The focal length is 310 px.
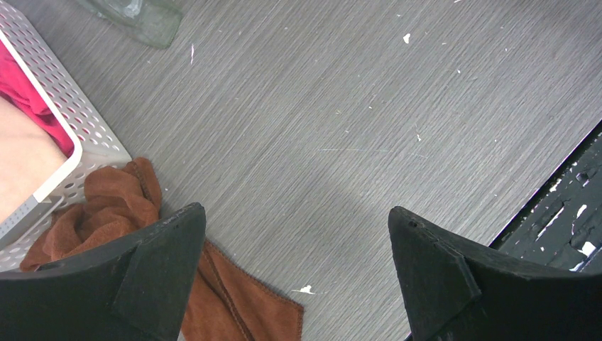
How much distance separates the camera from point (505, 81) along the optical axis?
29.9cm

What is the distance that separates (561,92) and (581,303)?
13.10 inches

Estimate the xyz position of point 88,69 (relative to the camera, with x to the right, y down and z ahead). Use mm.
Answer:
(-263, -128, 376)

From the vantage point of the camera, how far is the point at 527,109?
0.294m

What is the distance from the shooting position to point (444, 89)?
308mm

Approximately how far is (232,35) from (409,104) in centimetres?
21.2

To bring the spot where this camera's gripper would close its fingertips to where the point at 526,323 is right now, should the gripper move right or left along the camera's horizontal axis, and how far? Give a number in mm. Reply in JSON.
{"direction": "right", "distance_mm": 45}

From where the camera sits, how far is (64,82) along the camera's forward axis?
0.343m

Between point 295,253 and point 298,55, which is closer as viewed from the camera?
point 295,253

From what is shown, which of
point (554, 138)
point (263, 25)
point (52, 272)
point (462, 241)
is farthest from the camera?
point (263, 25)

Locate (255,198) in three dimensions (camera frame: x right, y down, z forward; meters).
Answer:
(-0.048, 0.028, 0.327)

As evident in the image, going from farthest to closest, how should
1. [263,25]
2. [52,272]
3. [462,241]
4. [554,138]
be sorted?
[263,25], [554,138], [462,241], [52,272]

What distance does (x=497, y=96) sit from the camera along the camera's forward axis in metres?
0.299

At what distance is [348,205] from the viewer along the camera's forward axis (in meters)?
0.311

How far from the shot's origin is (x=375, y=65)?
12.67 inches

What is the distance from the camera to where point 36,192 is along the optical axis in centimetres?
27.2

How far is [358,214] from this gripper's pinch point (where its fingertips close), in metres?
0.172

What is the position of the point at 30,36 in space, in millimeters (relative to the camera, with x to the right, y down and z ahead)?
(-321, -162, 361)

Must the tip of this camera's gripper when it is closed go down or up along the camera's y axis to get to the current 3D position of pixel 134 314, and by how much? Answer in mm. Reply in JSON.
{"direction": "down", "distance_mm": 23}

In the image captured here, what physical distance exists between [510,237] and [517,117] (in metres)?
0.115

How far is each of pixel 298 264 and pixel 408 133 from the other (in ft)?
0.570

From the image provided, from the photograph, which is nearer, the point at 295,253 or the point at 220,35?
the point at 295,253

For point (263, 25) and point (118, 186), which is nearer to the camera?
point (118, 186)

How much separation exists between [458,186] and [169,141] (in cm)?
31.2

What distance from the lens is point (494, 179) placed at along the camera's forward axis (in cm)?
29.2

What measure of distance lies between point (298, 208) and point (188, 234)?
19.7 cm

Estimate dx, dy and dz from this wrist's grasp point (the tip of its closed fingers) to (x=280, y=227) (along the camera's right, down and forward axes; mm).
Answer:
(-19, 40, 170)
